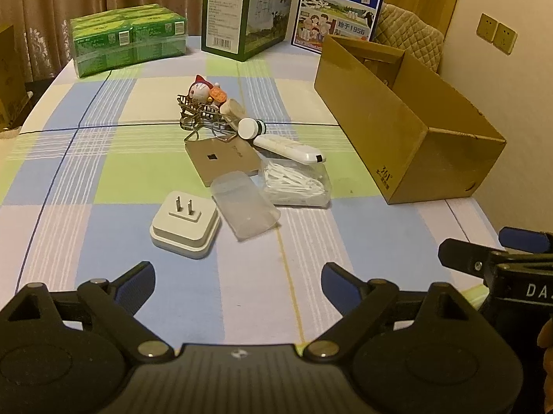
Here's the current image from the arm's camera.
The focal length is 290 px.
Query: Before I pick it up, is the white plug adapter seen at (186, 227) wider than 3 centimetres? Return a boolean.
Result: true
